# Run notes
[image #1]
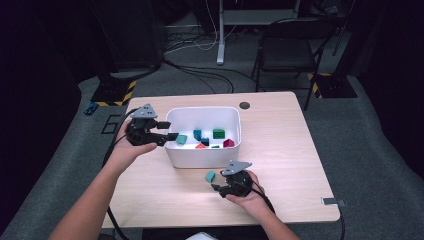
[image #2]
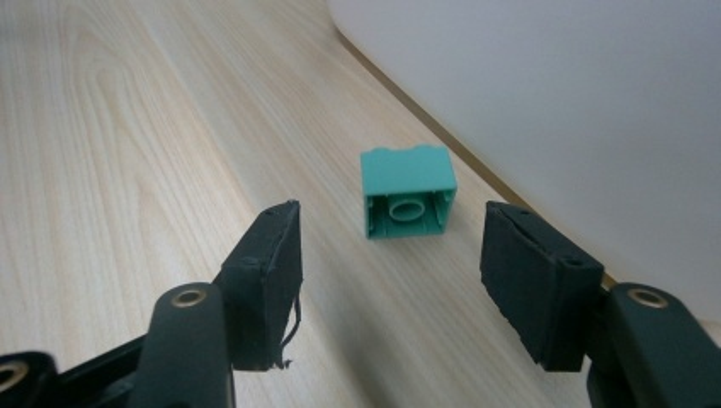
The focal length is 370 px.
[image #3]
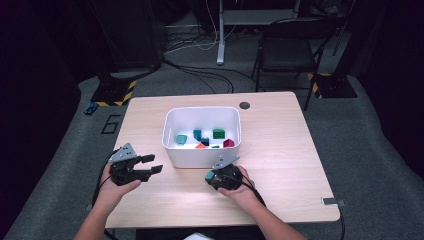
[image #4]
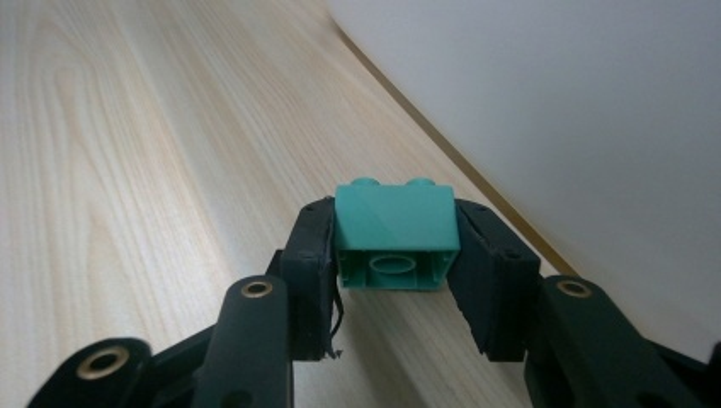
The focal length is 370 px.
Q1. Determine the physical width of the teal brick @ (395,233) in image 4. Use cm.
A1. Around 2.7 cm across.

